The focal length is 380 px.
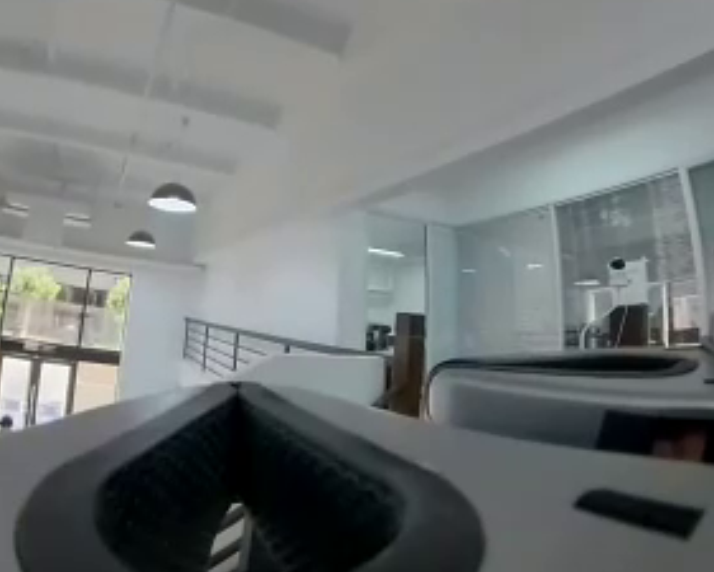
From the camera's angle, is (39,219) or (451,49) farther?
(39,219)

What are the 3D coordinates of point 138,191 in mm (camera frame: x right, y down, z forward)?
(-3322, -1386, 5105)

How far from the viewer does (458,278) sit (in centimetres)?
489.2

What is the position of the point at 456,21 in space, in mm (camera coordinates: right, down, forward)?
(785, -1741, 2315)

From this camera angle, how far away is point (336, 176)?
10.946ft

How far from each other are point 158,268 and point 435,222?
4.231 metres

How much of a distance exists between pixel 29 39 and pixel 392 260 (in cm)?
470.8

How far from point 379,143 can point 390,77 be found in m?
0.542

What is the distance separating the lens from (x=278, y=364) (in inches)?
84.04

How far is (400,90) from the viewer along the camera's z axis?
2756mm

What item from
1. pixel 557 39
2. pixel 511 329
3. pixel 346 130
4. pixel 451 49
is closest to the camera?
pixel 557 39

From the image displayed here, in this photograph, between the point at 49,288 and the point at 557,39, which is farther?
the point at 49,288

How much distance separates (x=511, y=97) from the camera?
6.857 feet

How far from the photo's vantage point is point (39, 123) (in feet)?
10.756

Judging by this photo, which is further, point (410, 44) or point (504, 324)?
point (504, 324)

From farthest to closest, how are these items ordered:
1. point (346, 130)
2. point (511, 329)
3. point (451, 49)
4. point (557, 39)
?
1. point (511, 329)
2. point (346, 130)
3. point (451, 49)
4. point (557, 39)

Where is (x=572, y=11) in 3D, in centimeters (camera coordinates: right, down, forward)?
(126.7, -136.3, 173.5)

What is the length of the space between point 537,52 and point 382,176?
137.7 centimetres

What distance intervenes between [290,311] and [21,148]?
4243 mm

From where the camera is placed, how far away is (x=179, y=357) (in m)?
5.847

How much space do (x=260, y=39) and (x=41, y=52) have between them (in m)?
2.334

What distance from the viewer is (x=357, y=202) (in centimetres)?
325.3

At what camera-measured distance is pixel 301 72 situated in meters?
3.381
